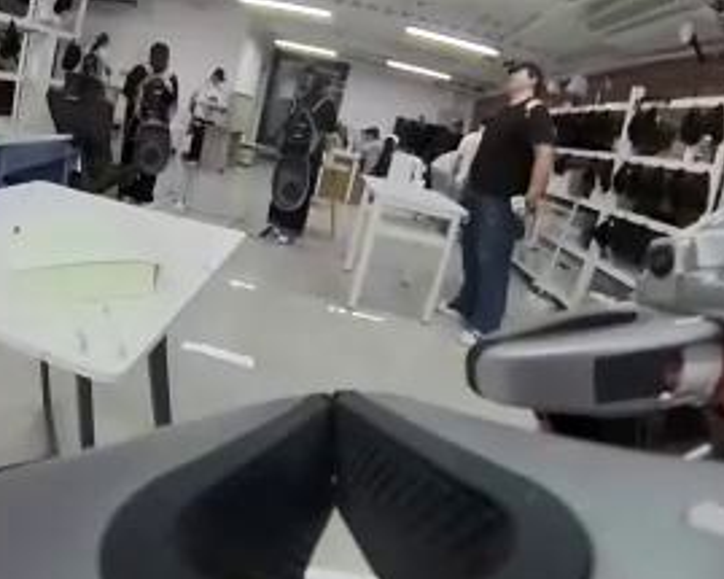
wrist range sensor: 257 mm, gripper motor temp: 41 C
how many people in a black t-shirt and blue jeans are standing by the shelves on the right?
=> just one
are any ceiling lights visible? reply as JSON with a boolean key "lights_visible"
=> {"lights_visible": true}
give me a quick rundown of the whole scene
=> It's a bright indoor workspace with a pale floor, white tables and several people standing around. White shelving holding dark items runs along the right side. Dark gripper jaws fill the bottom of the view, with a grey mechanical part off to the right.
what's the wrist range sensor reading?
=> 257 mm
is point x=119, y=407 behind the spot near x=84, y=281 depth-wise
=> yes
